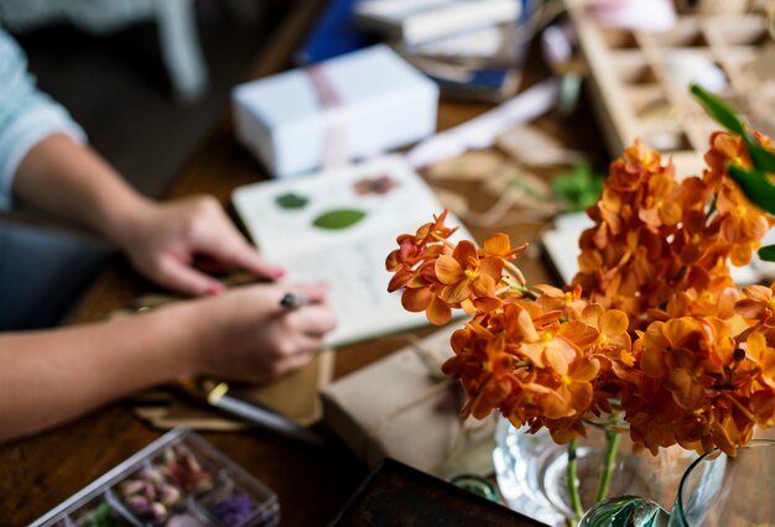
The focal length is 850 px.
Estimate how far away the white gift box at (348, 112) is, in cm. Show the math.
Edges: (240, 140), (436, 84)
True size ~ 24.3 cm
Size in the image = sqrt((436 - 240)**2 + (140 - 84)**2) = 204 px
Distance from the camera = focal length * true size / size in the image = 850 * 24.3 / 204 = 101.2 cm
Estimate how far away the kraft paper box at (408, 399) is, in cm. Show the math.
Edges: (322, 392), (492, 468)
True size ~ 14.3 cm
Size in the image = sqrt((492 - 322)**2 + (468 - 392)**2) = 186 px
Distance from the camera = focal length * true size / size in the image = 850 * 14.3 / 186 = 65.3 cm
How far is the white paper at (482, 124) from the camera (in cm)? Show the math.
Edges: (409, 163), (558, 89)
True size ~ 20.9 cm
Size in the image = sqrt((558 - 409)**2 + (163 - 89)**2) = 166 px
Distance from the camera = focal length * true size / size in the image = 850 * 20.9 / 166 = 107.0 cm
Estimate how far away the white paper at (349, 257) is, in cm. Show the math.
Edges: (255, 245), (440, 204)
True size ~ 20.4 cm
Size in the image = sqrt((440 - 255)**2 + (245 - 204)**2) = 189 px
Distance from the camera = focal length * true size / size in the image = 850 * 20.4 / 189 = 91.7 cm
